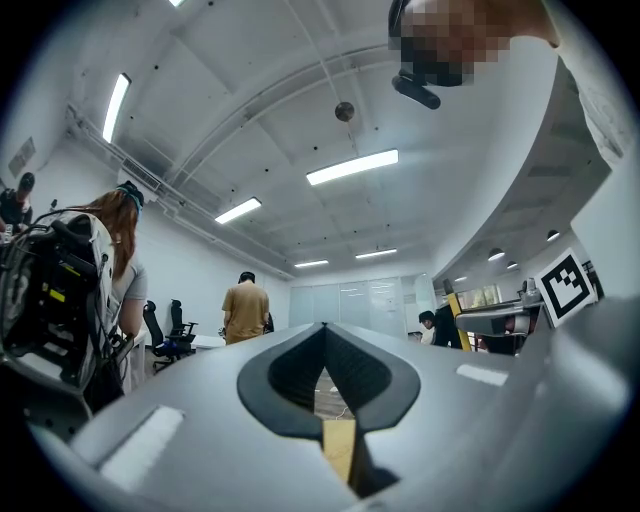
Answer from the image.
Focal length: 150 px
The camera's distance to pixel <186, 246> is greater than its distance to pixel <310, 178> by 79 centimetres.
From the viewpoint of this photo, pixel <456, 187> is 233 centimetres away.
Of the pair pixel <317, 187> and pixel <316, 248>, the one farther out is pixel <316, 248>.
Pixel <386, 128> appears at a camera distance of 165 centimetres.
